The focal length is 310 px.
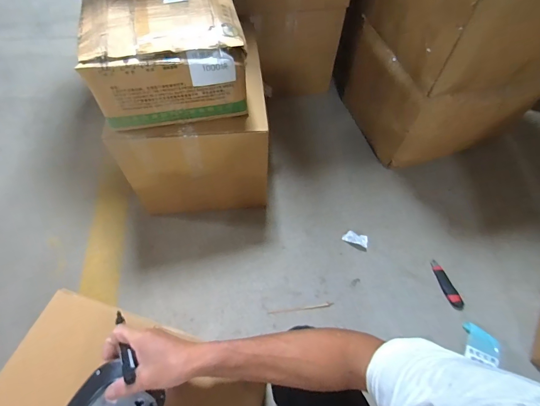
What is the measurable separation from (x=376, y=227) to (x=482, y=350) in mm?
463

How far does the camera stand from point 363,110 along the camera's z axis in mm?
1276

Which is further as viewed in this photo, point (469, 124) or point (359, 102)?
point (359, 102)

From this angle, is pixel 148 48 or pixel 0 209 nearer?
pixel 148 48

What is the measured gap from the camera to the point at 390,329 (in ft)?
3.103

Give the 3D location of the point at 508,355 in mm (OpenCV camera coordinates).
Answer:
(665, 426, 870)

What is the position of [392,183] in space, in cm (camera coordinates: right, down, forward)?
(47.8, -7.5, 121.3)

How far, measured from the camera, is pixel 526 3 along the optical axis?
2.373 ft

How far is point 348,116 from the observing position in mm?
1379

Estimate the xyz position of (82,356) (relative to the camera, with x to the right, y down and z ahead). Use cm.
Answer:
(-31.5, 25.8, 52.4)

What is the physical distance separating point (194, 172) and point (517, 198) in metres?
1.210

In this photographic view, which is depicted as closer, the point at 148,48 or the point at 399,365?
the point at 399,365

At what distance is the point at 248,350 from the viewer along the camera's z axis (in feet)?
1.454

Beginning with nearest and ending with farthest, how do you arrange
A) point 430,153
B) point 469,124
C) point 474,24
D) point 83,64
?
1. point 83,64
2. point 474,24
3. point 469,124
4. point 430,153

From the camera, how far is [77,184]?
137.0 cm

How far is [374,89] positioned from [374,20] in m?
0.222

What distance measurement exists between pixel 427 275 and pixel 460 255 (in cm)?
13.6

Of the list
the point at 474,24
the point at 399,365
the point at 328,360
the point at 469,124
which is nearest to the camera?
the point at 399,365

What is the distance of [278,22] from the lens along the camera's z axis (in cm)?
113.8

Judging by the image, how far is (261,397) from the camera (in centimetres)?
50.5

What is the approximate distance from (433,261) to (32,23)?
7.555 ft

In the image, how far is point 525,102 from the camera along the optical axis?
39.62 inches

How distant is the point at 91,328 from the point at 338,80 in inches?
53.16
